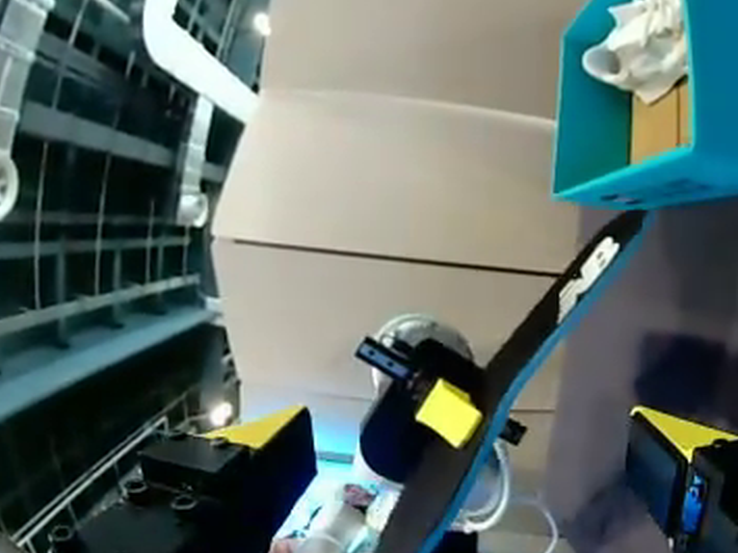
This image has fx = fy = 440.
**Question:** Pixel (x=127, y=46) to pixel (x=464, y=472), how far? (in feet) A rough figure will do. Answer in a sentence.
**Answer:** My estimate is 17 ft.

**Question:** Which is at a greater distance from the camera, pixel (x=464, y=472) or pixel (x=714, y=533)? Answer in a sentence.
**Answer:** That would be pixel (x=464, y=472).

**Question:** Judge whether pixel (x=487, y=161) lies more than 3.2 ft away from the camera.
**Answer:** Yep.

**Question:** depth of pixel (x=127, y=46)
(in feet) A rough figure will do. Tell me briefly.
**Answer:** Estimated at 13 ft.

